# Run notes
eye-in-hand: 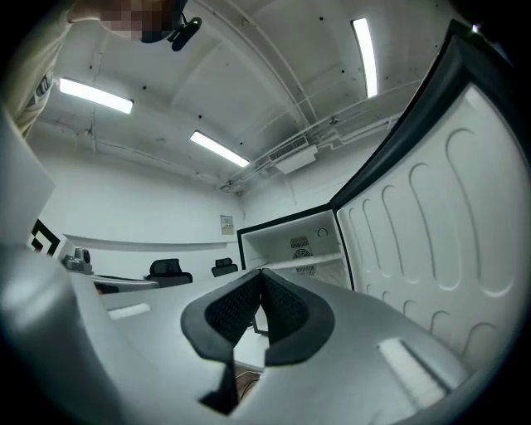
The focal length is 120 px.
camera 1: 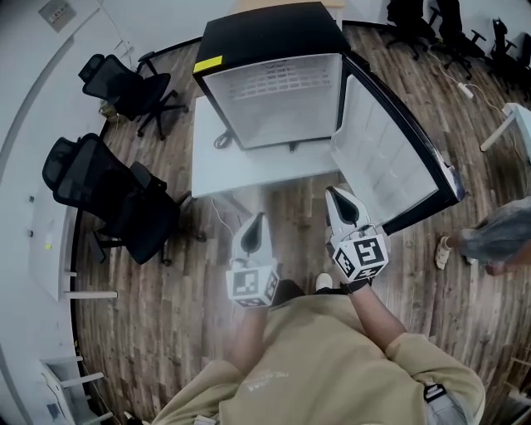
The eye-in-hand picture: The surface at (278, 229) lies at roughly 0.5 m from the camera.
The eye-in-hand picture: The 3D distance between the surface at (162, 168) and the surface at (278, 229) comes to 3.2 m.
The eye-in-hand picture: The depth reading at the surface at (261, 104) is 1.9 m.
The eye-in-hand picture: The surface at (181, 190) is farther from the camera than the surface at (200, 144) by 0.9 m.
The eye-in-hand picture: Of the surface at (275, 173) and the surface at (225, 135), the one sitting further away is the surface at (275, 173).
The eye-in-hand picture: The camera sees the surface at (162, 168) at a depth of 2.3 m.
